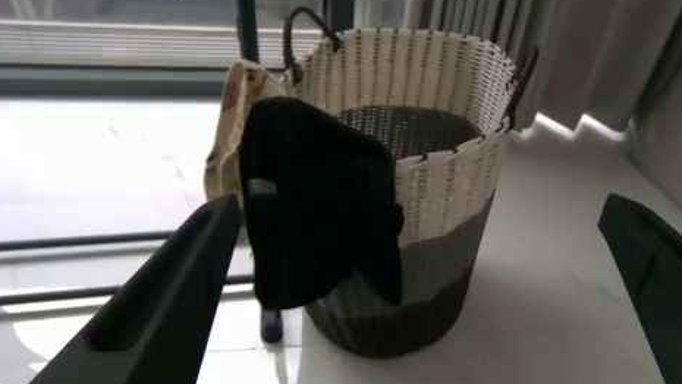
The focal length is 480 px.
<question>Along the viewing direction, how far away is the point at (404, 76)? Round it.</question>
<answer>89 centimeters</answer>
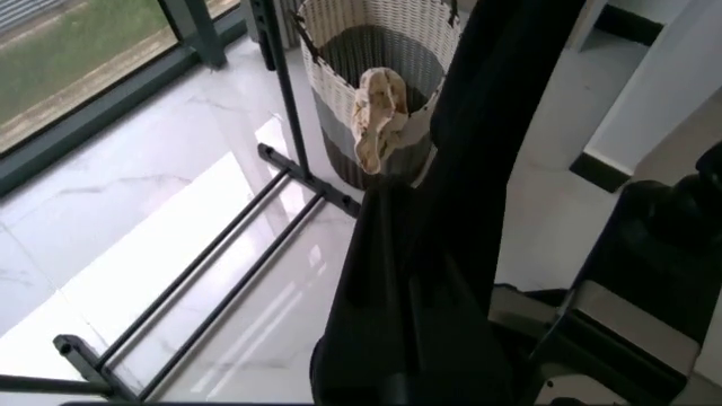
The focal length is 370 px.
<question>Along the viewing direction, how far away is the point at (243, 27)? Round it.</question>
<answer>147 centimeters</answer>
